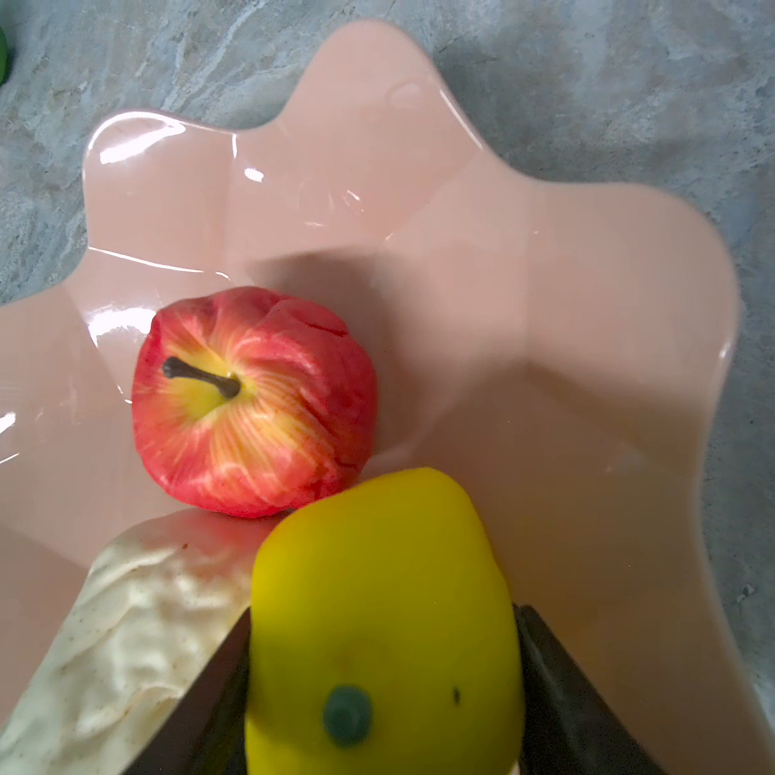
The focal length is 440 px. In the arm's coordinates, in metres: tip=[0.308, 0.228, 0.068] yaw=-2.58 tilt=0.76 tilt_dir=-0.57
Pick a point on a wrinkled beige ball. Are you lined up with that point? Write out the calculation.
Wrinkled beige ball: pixel (125, 624)
Spot straight below the gripper: (383, 630)
Gap right in the image ≈ -0.069 m
Gap up in the image ≈ -0.004 m
Image right, in the arm's axes = (cos(yaw), sin(yaw)) = (cos(-2.58), sin(-2.58)) = (-0.846, -0.533)
Image up, in the arm's axes = (-sin(yaw), cos(yaw)) = (0.533, -0.846)
Move = gap right × image right + gap up × image up = -0.069 × (-0.846, -0.533) + (-0.004) × (0.533, -0.846) = (0.056, 0.040) m
Target = tip + move = (0.308, 0.228) + (0.056, 0.040) = (0.364, 0.268) m
Distance to move = √(0.056² + 0.040²) = 0.069 m
Lined up (within 0.02 m)? 0.069 ≥ 0.02, so no
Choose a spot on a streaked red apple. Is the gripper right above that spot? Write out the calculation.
Streaked red apple: pixel (254, 403)
Spot straight below the gripper: (383, 630)
Gap right in the image ≈ -0.030 m
Gap up in the image ≈ 0.046 m
Image right, in the arm's axes = (cos(yaw), sin(yaw)) = (cos(-2.58), sin(-2.58)) = (-0.846, -0.533)
Image up, in the arm's axes = (-sin(yaw), cos(yaw)) = (0.533, -0.846)
Move = gap right × image right + gap up × image up = -0.030 × (-0.846, -0.533) + 0.046 × (0.533, -0.846) = (0.050, -0.023) m
Target = tip + move = (0.308, 0.228) + (0.050, -0.023) = (0.358, 0.205) m
Distance to move = √(0.050² + (-0.023)²) = 0.055 m
Lined up (within 0.02 m)? 0.055 ≥ 0.02, so no
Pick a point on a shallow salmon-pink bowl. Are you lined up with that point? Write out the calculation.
Shallow salmon-pink bowl: pixel (556, 302)
Spot straight below the gripper: (383, 630)
Gap right in the image ≈ 0.040 m
Gap up in the image ≈ 0.067 m
Image right, in the arm's axes = (cos(yaw), sin(yaw)) = (cos(-2.58), sin(-2.58)) = (-0.846, -0.533)
Image up, in the arm's axes = (-sin(yaw), cos(yaw)) = (0.533, -0.846)
Move = gap right × image right + gap up × image up = 0.040 × (-0.846, -0.533) + 0.067 × (0.533, -0.846) = (0.002, -0.078) m
Target = tip + move = (0.308, 0.228) + (0.002, -0.078) = (0.310, 0.150) m
Distance to move = √(0.002² + (-0.078)²) = 0.078 m
Lined up (within 0.02 m)? 0.078 ≥ 0.02, so no
